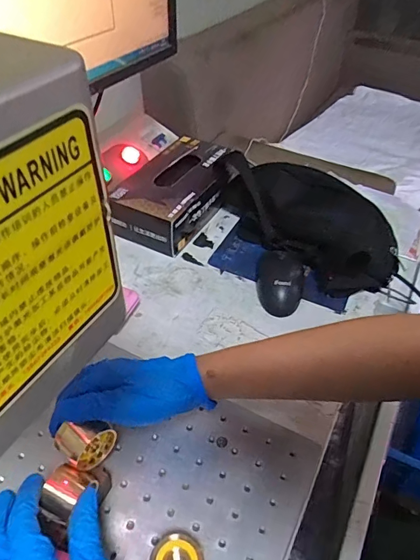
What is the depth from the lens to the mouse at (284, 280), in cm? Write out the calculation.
Edges: (281, 250), (281, 317)
True size across the line of sight: about 8.9 cm
Apparent size = 317 - 250 = 67 px
Focal length: about 430 px
Distance from the camera = focal length * true size / apparent size = 430 * 8.9 / 67 = 57.1 cm
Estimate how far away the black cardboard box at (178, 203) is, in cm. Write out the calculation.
Edges: (216, 144), (129, 240)
True size across the line of sight: about 20.6 cm
Apparent size = sqrt((216 - 129)^2 + (240 - 144)^2) = 130 px
Distance from the camera = focal length * true size / apparent size = 430 * 20.6 / 130 = 68.1 cm
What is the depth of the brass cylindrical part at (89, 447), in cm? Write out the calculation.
Edges: (53, 438), (117, 438)
True size across the line of sight: about 5.2 cm
Apparent size = 117 - 53 = 64 px
Distance from the camera = focal length * true size / apparent size = 430 * 5.2 / 64 = 34.9 cm
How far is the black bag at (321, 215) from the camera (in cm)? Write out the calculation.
Edges: (225, 154), (388, 284)
True size across the line of sight: about 29.9 cm
Apparent size = sqrt((388 - 225)^2 + (284 - 154)^2) = 208 px
Distance from the camera = focal length * true size / apparent size = 430 * 29.9 / 208 = 61.8 cm
